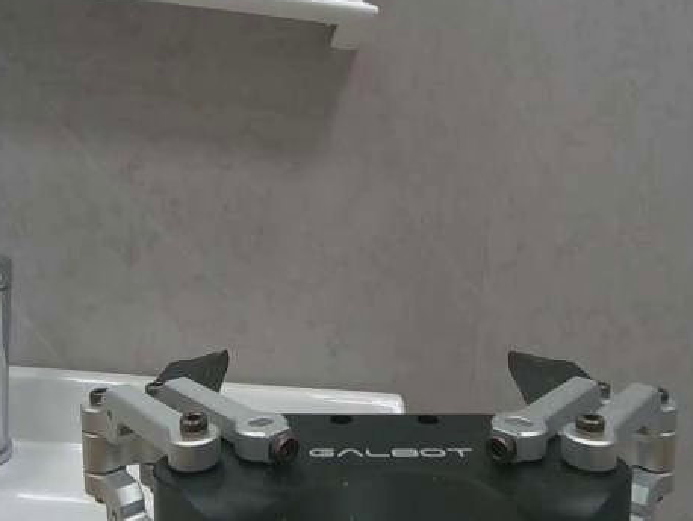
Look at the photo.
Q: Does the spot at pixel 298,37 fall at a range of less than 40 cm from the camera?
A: No
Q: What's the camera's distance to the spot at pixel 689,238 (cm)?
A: 67.7 cm
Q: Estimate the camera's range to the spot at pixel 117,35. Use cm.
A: 57.8 cm
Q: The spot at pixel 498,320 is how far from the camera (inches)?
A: 26.2 in
